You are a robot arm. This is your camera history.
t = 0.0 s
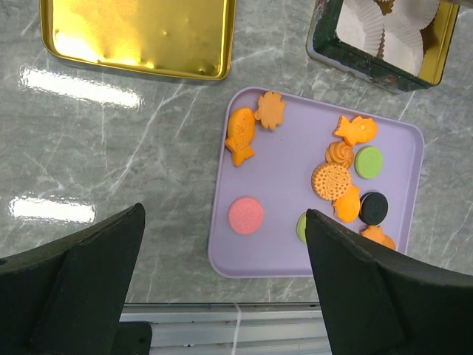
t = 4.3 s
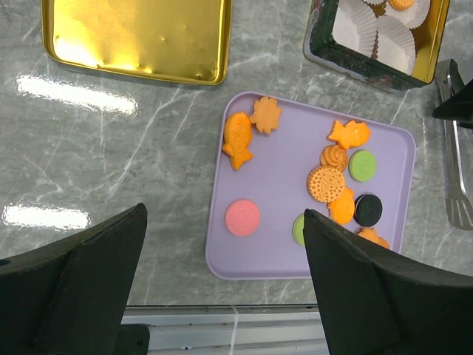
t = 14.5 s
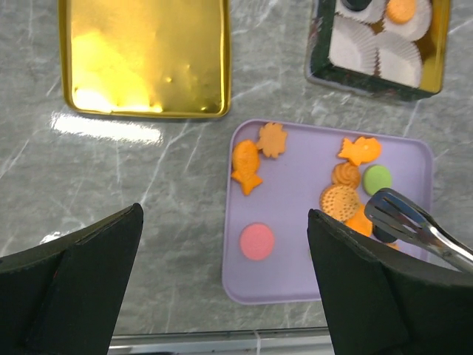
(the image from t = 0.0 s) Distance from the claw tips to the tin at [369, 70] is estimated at 30.7 centimeters.
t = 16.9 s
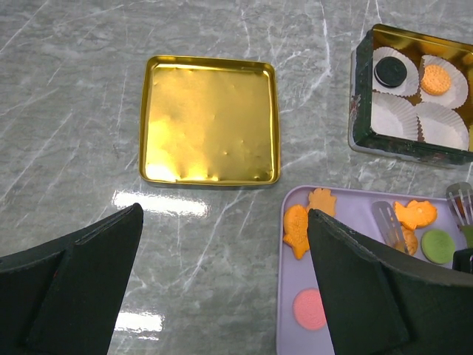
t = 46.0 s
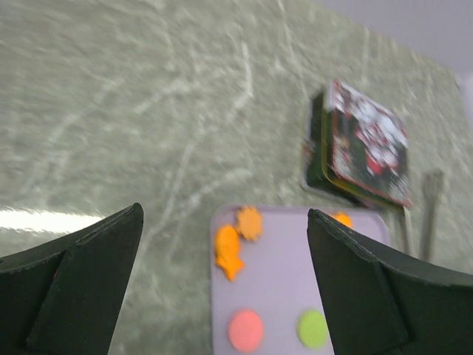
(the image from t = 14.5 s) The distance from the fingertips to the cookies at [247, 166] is 18.6 centimeters.
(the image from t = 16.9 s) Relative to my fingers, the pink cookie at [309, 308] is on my right.
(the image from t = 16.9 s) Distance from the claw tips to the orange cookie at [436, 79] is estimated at 44.5 centimeters.
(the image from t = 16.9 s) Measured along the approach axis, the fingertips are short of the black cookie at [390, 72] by 31.0 centimeters.
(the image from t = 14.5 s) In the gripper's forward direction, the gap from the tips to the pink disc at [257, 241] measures 8.3 centimeters.
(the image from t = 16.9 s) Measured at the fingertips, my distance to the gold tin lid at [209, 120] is 25.3 centimeters.
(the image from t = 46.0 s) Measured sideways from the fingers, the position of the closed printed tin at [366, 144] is 19.6 centimeters right.
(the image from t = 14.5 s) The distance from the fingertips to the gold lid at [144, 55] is 24.9 centimeters.
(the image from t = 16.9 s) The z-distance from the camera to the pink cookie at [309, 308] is 33.3 centimeters.
